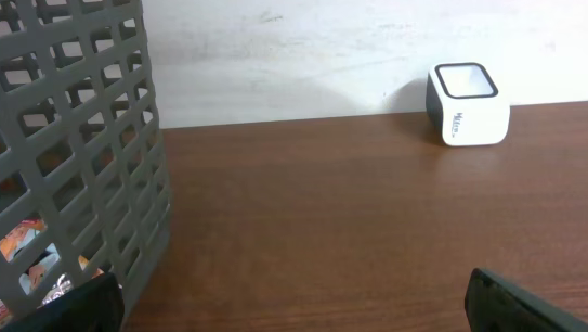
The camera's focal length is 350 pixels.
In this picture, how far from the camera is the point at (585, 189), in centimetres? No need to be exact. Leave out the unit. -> 39
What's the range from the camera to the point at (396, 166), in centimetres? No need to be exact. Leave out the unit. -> 47
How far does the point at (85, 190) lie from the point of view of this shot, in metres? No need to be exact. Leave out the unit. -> 0.22
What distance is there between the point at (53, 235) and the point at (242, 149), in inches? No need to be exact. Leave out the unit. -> 14
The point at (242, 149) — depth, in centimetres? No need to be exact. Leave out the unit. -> 55
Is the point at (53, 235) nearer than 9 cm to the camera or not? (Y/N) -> N.
